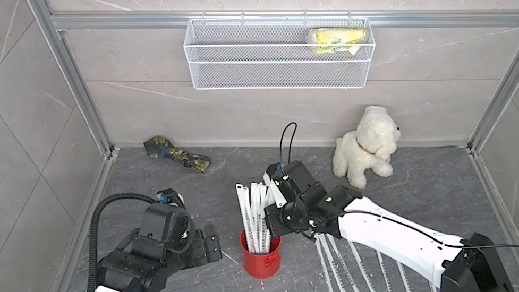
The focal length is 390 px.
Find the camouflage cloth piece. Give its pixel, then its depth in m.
(160, 146), 1.179 m
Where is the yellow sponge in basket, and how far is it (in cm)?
(327, 42), 86.7 cm
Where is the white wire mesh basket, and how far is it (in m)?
(305, 49), 0.918 m
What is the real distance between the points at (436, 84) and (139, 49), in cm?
82.4
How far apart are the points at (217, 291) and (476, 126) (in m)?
0.94
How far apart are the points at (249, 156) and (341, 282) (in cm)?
48.3
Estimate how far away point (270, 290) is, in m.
0.93
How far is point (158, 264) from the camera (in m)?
0.55
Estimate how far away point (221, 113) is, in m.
1.18
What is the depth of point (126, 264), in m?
0.53
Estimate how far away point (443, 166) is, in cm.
118.5
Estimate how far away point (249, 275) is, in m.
0.95
